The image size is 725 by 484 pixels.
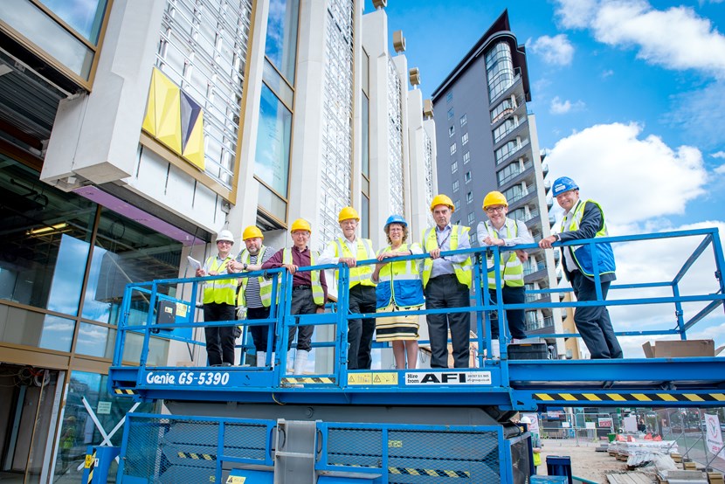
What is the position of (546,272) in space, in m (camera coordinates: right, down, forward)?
(19.44, 3.19, 51.09)

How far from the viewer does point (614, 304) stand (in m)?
4.39

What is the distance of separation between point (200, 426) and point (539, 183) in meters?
52.9

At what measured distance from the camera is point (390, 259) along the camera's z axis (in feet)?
17.9

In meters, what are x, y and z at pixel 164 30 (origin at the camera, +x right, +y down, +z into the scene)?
(-3.88, -4.15, 9.47)

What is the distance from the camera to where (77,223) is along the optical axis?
10.0 meters

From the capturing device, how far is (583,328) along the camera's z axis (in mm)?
4871

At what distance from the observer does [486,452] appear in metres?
4.51

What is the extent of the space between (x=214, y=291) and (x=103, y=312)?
194 inches

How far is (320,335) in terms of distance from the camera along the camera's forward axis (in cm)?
1460

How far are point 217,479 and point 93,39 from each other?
24.0ft

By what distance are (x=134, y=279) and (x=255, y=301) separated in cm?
576

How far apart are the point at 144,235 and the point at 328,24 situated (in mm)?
10210

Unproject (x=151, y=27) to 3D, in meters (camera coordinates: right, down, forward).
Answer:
(-3.71, -3.77, 8.50)

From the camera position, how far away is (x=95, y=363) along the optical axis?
9.88 metres

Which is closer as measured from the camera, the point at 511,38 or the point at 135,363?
the point at 135,363

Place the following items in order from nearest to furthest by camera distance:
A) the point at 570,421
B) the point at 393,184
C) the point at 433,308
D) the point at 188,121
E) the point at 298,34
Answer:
the point at 433,308 → the point at 188,121 → the point at 298,34 → the point at 393,184 → the point at 570,421

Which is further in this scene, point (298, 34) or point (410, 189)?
point (410, 189)

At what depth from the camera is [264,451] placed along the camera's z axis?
5.24m

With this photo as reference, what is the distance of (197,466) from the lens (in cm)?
548

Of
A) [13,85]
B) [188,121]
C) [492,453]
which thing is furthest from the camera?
[188,121]

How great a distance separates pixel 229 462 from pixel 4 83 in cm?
699

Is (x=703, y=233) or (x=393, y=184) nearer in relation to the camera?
(x=703, y=233)
